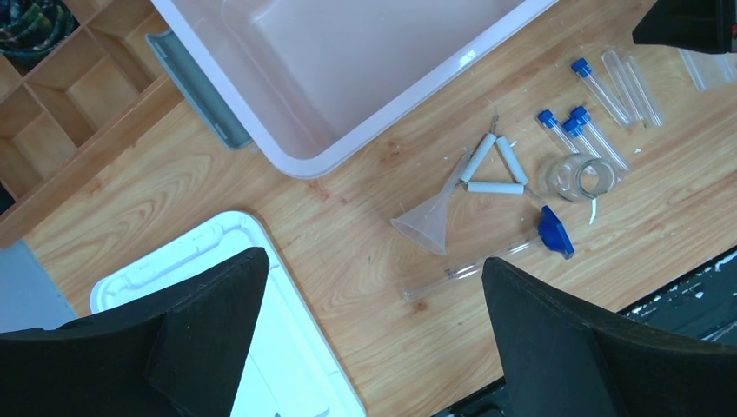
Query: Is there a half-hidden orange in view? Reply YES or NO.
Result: NO.
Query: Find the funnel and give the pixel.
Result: (429, 221)
